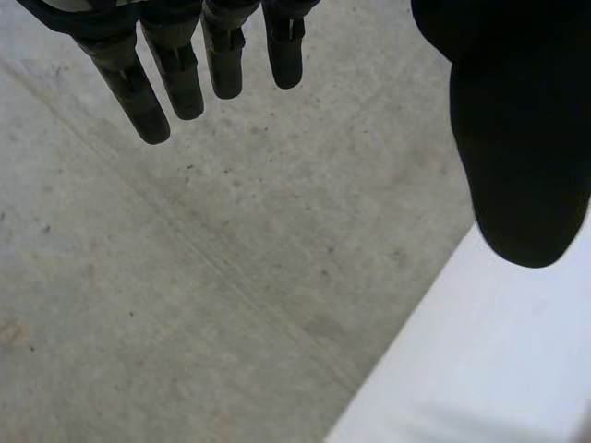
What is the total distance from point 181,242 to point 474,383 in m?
0.42

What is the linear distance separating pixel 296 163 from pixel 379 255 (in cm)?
21.0

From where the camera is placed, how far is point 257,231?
0.57m

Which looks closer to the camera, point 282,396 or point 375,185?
point 282,396

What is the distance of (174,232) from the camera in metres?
0.55

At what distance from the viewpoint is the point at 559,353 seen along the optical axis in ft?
0.90

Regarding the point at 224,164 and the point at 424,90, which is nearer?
the point at 224,164

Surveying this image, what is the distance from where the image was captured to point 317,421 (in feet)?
1.68

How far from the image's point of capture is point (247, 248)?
56.3cm

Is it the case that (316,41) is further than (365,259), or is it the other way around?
(316,41)

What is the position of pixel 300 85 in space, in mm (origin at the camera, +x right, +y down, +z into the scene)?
(8, -261, 677)

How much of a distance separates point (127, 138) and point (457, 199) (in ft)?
1.92

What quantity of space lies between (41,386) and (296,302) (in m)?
0.35

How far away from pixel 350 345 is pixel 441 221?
28.1 cm

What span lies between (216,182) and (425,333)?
38.5cm

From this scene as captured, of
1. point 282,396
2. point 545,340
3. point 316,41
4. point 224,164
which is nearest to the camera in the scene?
point 545,340

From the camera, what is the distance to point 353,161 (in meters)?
0.65

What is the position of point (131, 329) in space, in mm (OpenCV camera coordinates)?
(-226, 144, 493)

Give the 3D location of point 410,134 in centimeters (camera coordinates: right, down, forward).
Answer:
(22.0, -17.5, 69.9)

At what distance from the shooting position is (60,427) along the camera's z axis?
44.4 cm

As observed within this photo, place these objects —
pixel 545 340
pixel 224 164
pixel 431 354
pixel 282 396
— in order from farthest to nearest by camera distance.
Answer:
pixel 224 164 → pixel 282 396 → pixel 431 354 → pixel 545 340

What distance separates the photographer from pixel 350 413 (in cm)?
50.5

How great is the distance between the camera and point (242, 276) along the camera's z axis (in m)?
0.55
